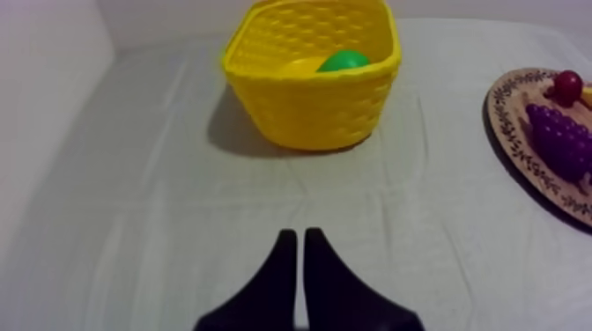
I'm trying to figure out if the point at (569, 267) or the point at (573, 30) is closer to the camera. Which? the point at (569, 267)
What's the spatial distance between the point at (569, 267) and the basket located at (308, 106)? approximately 12.2 inches
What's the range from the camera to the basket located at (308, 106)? approximately 12.9 inches
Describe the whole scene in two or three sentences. A yellow basket with a green item inside stands on a table covered by a pale cloth. To the right, partly out of view, is a plate with a patterned rim holding a purple bunch of grapes and a round red item. The dark tips of a gripper reach in from the bottom edge.
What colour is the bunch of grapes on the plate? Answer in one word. Purple
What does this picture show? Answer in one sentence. It shows a gripper's view of a cloth-covered table with a yellow basket and a decorated plate of fruit on it.
